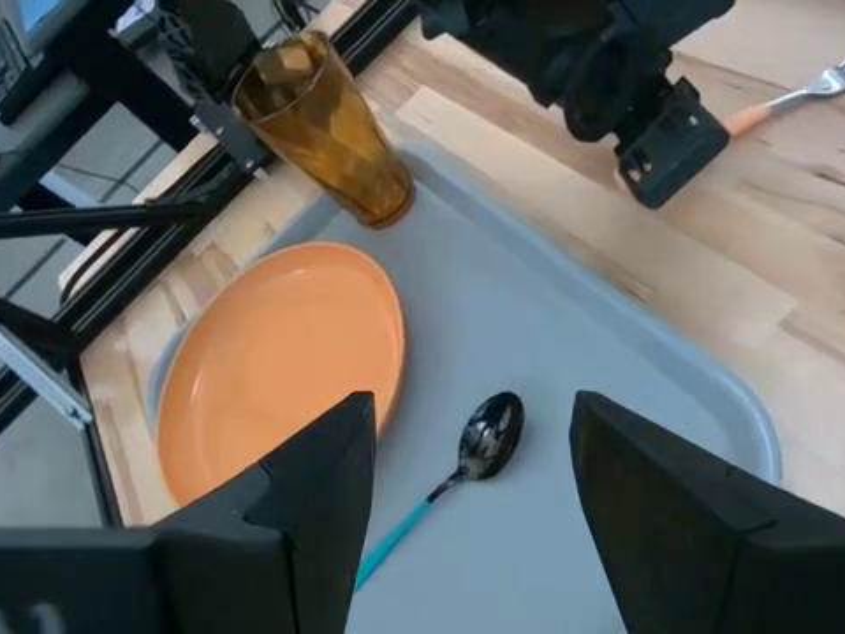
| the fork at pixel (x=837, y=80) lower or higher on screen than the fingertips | higher |
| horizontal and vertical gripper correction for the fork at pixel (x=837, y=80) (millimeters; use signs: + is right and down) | [+275, -75] |
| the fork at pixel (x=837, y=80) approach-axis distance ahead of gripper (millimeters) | 327 |
